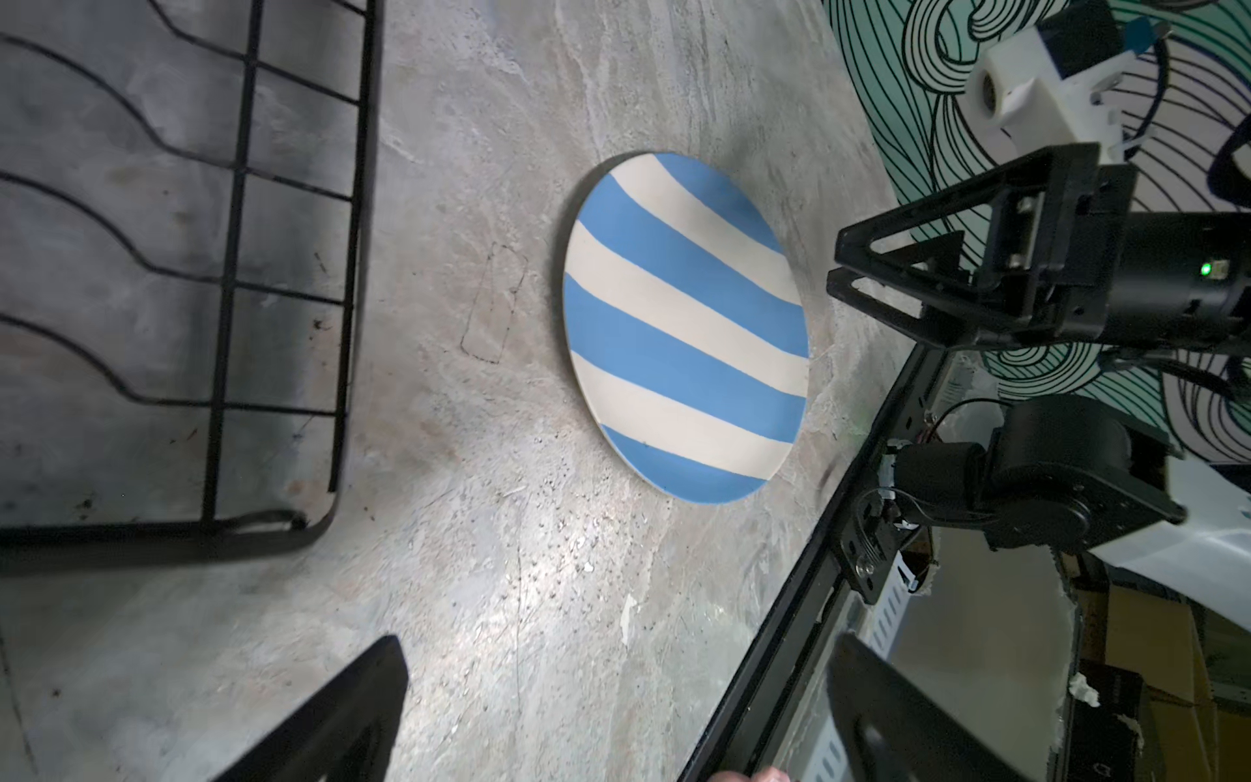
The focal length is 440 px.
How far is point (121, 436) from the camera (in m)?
0.134
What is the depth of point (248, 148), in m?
0.158
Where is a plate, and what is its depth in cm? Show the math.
Position in the image: (684, 313)
Opposite edges: (641, 155), (730, 501)
Size in pixels = sqrt((730 - 641)**2 + (501 - 155)**2) = 357 px
Actual size ~ 20.2 cm
Depth = focal length * actual size / size in pixels = 440 * 20.2 / 357 = 24.9 cm
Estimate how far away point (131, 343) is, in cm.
13.7
